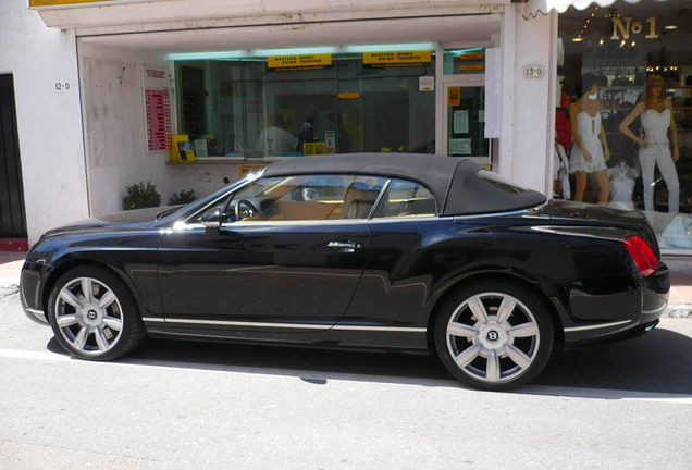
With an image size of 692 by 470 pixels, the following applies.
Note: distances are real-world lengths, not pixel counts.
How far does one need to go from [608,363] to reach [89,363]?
406 cm

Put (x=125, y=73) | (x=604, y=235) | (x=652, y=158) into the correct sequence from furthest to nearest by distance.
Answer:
(x=125, y=73) → (x=652, y=158) → (x=604, y=235)

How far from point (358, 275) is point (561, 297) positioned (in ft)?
4.53

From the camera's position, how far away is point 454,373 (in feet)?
16.2

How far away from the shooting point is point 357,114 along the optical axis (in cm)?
1173

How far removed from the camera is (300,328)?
5160 mm

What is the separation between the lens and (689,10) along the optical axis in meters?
8.45

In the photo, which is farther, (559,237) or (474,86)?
(474,86)

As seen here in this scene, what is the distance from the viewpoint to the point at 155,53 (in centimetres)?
1177

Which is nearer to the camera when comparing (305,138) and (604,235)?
(604,235)

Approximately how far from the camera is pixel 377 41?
10.7m

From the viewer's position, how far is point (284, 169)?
543cm

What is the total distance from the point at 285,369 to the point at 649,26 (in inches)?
251

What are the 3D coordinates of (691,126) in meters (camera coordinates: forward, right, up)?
(8.88, 4.32, 1.35)

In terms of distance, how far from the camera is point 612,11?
8.64 meters

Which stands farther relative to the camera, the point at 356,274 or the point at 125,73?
the point at 125,73

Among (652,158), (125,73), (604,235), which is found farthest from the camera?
(125,73)

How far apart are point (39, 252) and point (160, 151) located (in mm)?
6545

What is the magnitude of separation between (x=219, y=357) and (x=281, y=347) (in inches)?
21.1

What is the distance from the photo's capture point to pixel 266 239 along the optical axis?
519 cm

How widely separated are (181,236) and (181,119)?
7.61 metres

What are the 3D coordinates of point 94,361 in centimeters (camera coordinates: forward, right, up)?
(567, -201, -101)

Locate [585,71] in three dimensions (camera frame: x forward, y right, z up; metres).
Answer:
(8.97, 3.03, 2.07)
